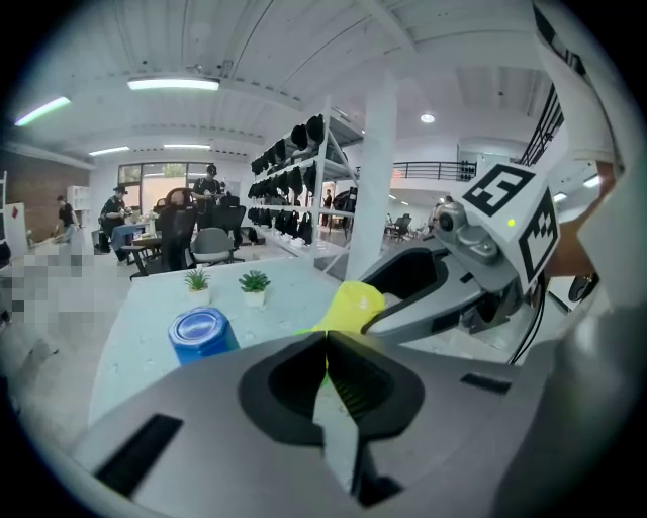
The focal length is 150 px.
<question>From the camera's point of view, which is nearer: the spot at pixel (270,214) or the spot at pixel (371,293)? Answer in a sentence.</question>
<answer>Of the spot at pixel (270,214) and the spot at pixel (371,293), the one in front from the camera's view is the spot at pixel (371,293).</answer>
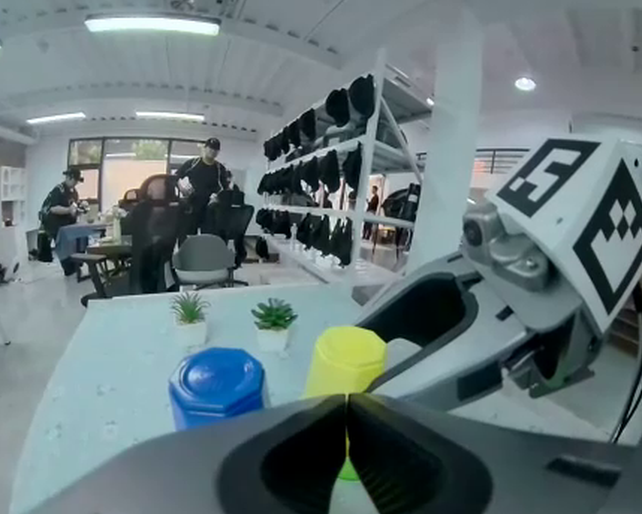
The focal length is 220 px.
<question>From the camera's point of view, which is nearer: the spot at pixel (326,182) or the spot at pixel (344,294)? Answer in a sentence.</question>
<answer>Of the spot at pixel (326,182) and the spot at pixel (344,294), the one in front from the camera's view is the spot at pixel (344,294).</answer>
